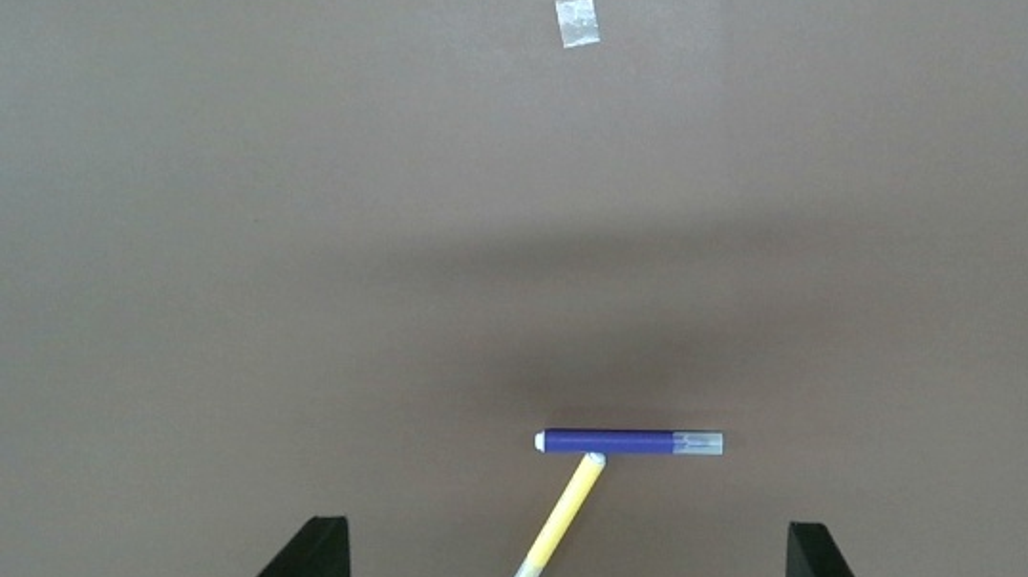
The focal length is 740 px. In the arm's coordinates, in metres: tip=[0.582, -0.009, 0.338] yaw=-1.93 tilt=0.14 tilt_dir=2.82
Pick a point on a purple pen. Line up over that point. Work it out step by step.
Purple pen: pixel (555, 440)
Spot straight below the gripper: (598, 234)
Offset right in the picture ~ -0.033 m
Offset up in the picture ~ -0.145 m
Picture right, in the arm's axes = (cos(yaw), sin(yaw)) = (cos(-1.93), sin(-1.93)) = (-0.352, -0.936)
Picture up, in the arm's axes = (-sin(yaw), cos(yaw)) = (0.936, -0.352)
Move = offset right * picture right + offset up * picture up = -0.033 * (-0.352, -0.936) + (-0.145) * (0.936, -0.352) = (-0.124, 0.082) m
Goal = tip + move = (0.582, -0.009) + (-0.124, 0.082) = (0.458, 0.073) m
Distance to move = sqrt((-0.124)**2 + 0.082**2) = 0.149 m
Lined up already (within 0.02 m)? 0.149 >= 0.02, so no
